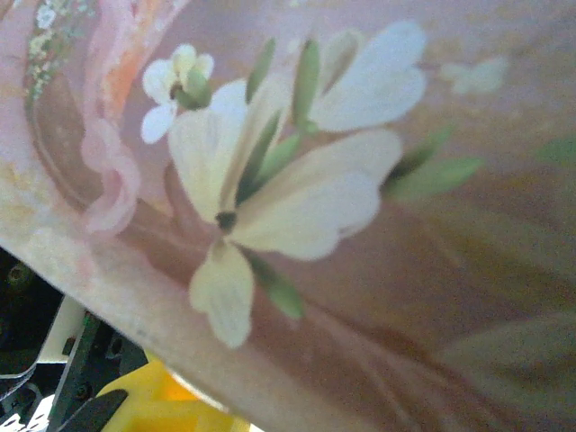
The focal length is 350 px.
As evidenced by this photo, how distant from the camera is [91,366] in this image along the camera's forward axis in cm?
9.4

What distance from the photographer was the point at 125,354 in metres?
0.093
